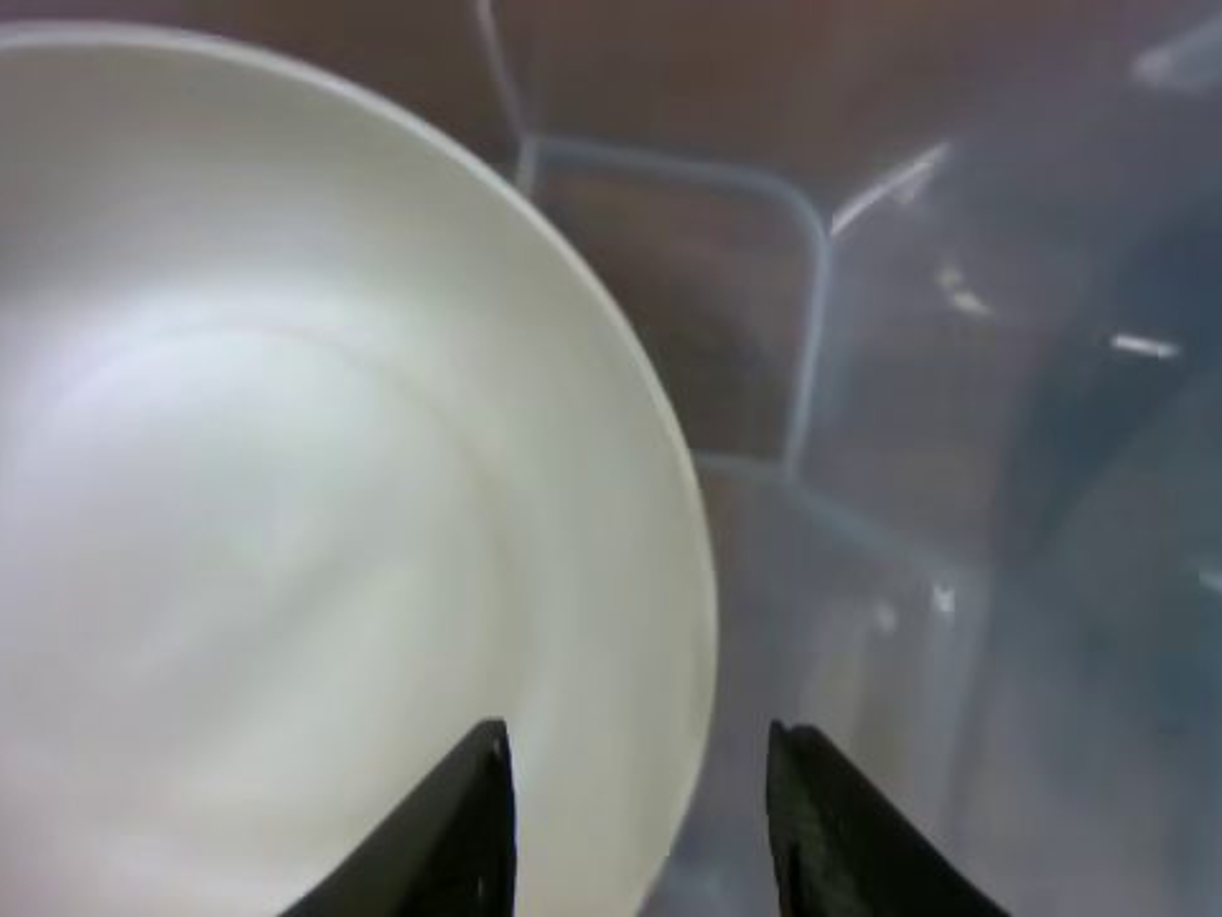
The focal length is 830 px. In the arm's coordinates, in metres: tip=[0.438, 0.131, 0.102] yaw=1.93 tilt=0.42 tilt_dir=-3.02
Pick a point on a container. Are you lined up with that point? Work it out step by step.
Container: at (978, 233)
Going straight down, the gripper lands at: (627, 631)
Offset right in the image: about 0.090 m
Offset up in the image: about 0.089 m
Image right, in the arm's axes = (cos(yaw), sin(yaw)) = (cos(1.93), sin(1.93)) = (-0.352, 0.936)
Image up, in the arm's axes = (-sin(yaw), cos(yaw)) = (-0.936, -0.352)
Move = offset right * image right + offset up * image up = 0.090 * (-0.352, 0.936) + 0.089 * (-0.936, -0.352) = (-0.115, 0.053) m
Target = tip + move = (0.438, 0.131) + (-0.115, 0.053) = (0.323, 0.184) m
Length of the move = sqrt((-0.115)^2 + 0.053^2) = 0.127 m
Lined up (within 0.02 m)? 0.127 >= 0.02, so no
